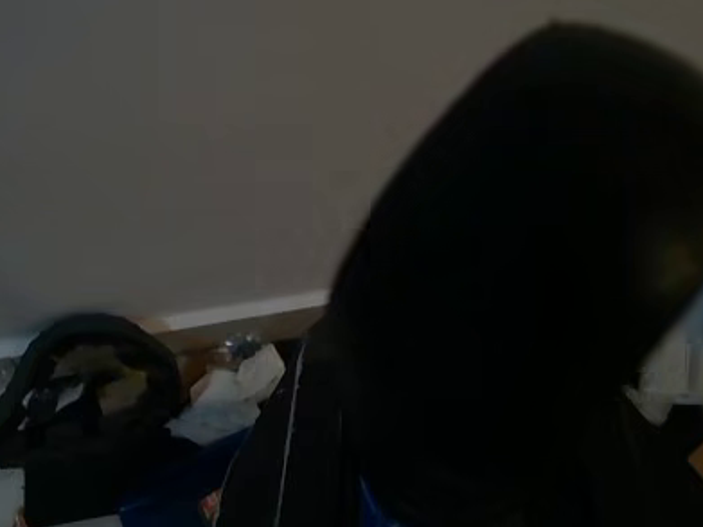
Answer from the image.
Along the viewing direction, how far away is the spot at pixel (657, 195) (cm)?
6.7 centimeters
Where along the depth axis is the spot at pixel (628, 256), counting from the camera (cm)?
6.7 centimeters
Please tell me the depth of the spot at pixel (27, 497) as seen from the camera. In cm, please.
66.0 centimeters
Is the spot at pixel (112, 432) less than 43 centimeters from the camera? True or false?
false
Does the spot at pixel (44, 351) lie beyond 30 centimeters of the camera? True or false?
true
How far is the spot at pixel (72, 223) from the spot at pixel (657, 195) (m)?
0.427 meters
